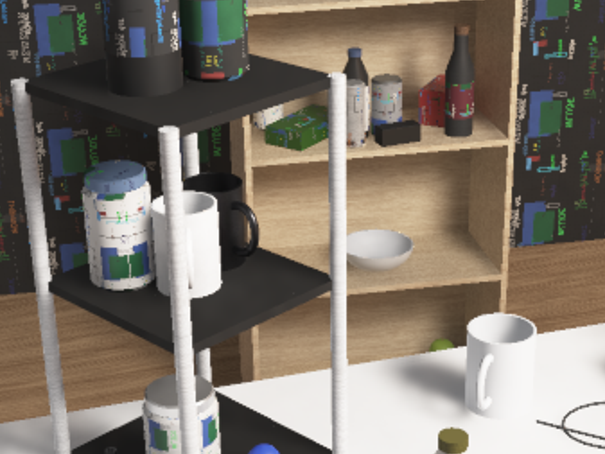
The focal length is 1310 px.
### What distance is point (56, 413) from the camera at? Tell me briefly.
1.49 m from the camera.

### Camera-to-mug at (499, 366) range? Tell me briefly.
Roughly 1.57 m from the viewpoint.

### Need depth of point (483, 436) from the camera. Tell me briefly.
About 1.57 m from the camera.

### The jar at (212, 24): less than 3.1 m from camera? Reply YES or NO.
YES.

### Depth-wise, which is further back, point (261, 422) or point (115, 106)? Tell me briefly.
I'd go with point (261, 422).

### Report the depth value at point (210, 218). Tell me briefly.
It's 1.37 m away.

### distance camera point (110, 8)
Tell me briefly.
Around 1.26 m.

